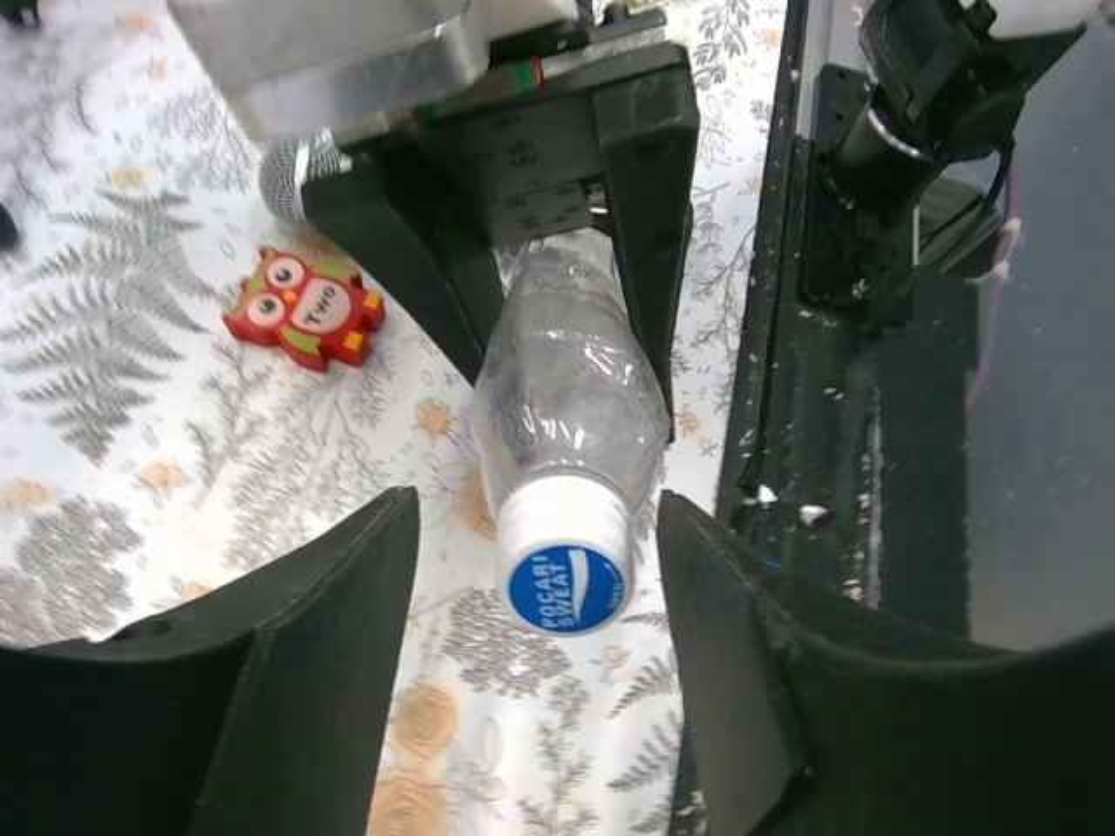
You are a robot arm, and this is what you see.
1. If the microphone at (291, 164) is to end up where the cap at (563, 526) is now, must it go left or right in the camera view?
Right
2. Suppose the cap at (563, 526) and the microphone traded spots. Would the cap at (563, 526) then be nearer the camera than the microphone?
No
3. To decrease the gap between the cap at (563, 526) and the microphone by moving only the cap at (563, 526), do I sweep it left or right in the image?
Left
4. If I'm setting the red owl block at (307, 309) down, will it need less room than the cap at (563, 526)?
No
5. Would the red owl block at (307, 309) take up less of the picture if it were relocated to the cap at (563, 526)'s position?
No
6. Treated as a south-up map, would the microphone lie to the south of the red owl block at (307, 309)?
Yes
